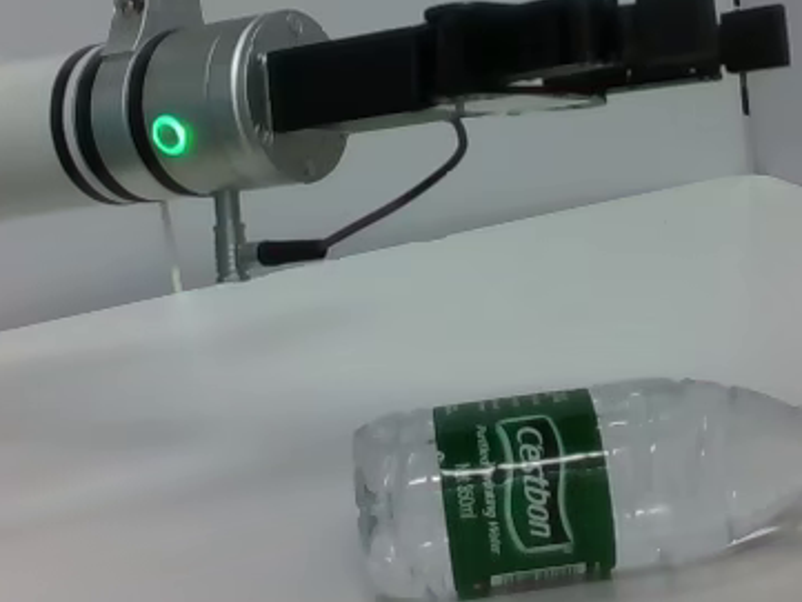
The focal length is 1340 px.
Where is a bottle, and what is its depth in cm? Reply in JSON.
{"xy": [547, 489], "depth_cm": 43.1}
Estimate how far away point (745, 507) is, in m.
0.443
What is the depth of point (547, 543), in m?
0.429
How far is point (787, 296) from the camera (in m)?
0.699
